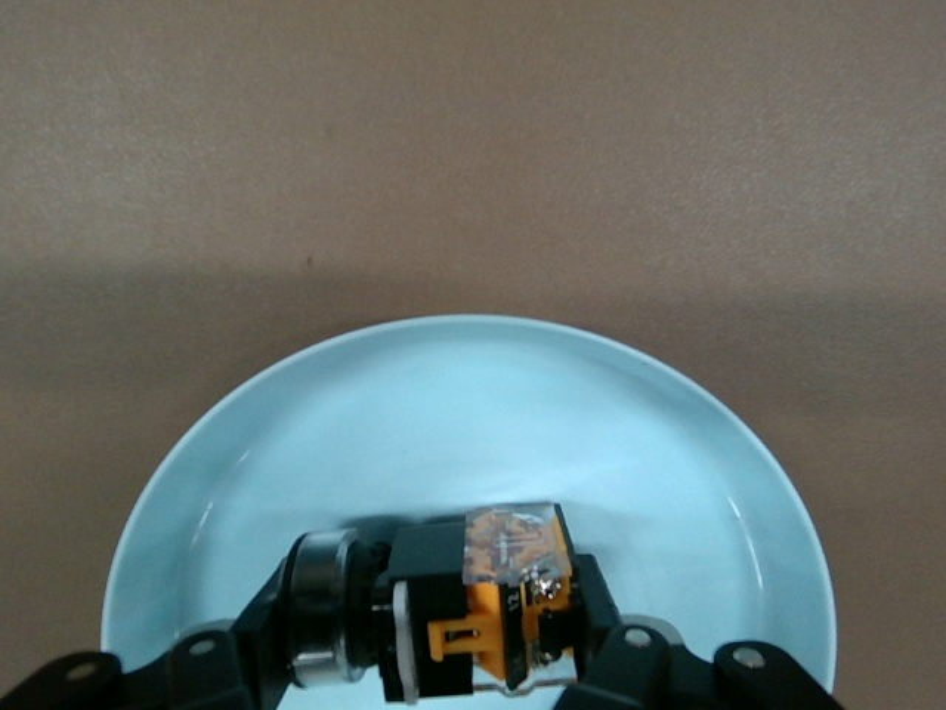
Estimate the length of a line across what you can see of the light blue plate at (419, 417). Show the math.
True size ~ 15.8 cm
Edge pixels: (146, 486), (802, 506)
Size in pixels = sqrt((802 - 146)**2 + (506 - 486)**2) = 656 px
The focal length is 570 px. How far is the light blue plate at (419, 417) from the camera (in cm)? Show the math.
Distance from the camera = focal length * true size / size in pixels = 570 * 15.8 / 656 = 13.7 cm
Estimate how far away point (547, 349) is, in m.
0.143
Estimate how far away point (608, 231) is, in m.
0.146
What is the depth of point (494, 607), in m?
0.123
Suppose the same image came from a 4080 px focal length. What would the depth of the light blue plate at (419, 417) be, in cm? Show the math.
Distance from the camera = focal length * true size / size in pixels = 4080 * 15.8 / 656 = 98.3 cm
